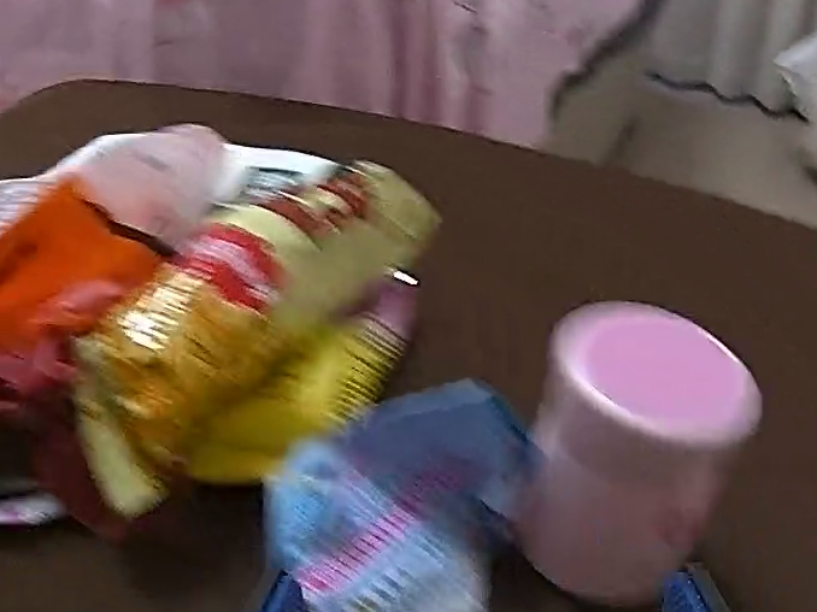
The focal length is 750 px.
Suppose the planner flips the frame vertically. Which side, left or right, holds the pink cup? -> right
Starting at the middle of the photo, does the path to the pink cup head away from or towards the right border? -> towards
